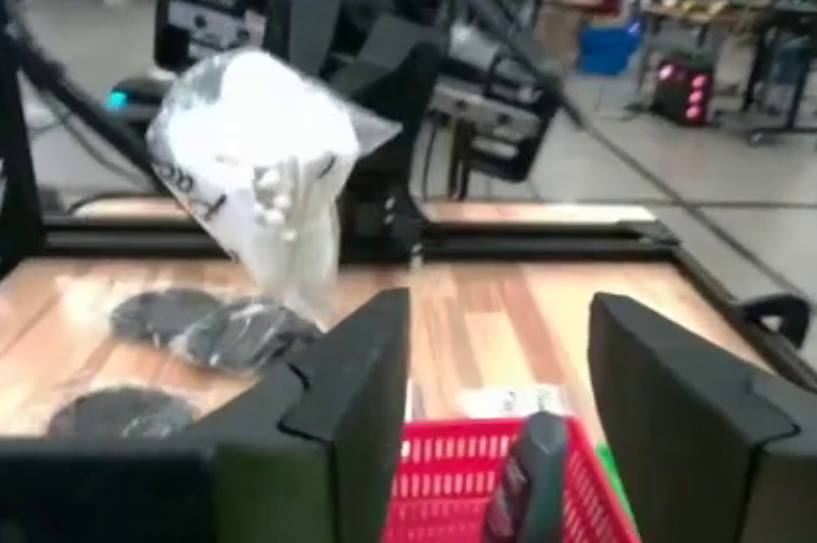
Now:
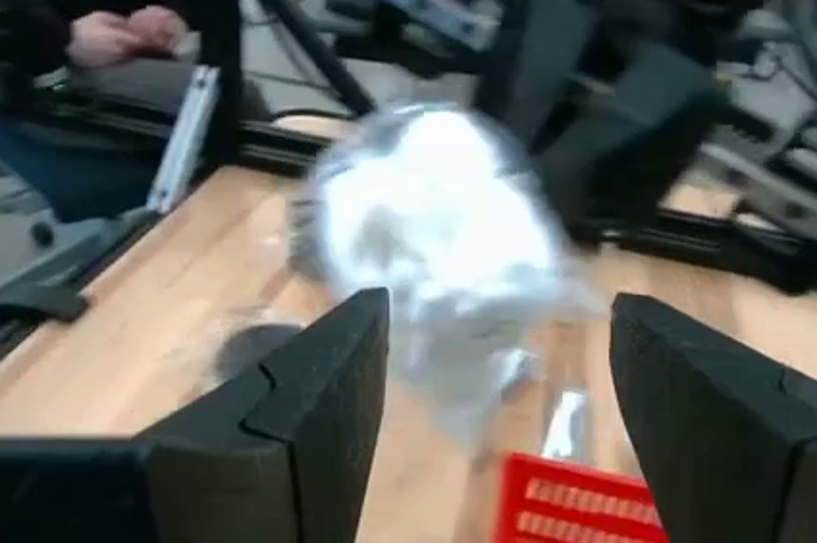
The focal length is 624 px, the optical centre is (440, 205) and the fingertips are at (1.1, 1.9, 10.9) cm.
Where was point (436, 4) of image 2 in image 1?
[212, 19]
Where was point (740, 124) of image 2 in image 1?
[457, 72]
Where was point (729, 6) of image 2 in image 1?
out of view
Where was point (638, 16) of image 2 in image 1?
[369, 2]
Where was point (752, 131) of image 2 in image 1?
[466, 77]
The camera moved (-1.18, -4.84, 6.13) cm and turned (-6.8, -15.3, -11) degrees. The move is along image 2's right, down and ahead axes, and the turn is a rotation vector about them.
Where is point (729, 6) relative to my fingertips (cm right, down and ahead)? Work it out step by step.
Match in image 1: out of view, so can't triangulate
Depth: about 19.4 cm
Right of the camera = (x - centre x) * depth / focal length = (729 - 440) * 19.4 / 624 = 9.0 cm
Down from the camera = (y - centre y) * depth / focal length = (6 - 205) * 19.4 / 624 = -6.2 cm
From the fingertips = (right, down, depth) - fingertips = (9.0, -6.2, 19.4) - (1.1, 1.9, 10.9) = (7.9, -8.1, 8.5) cm
Is that point where the fingertips would close? no
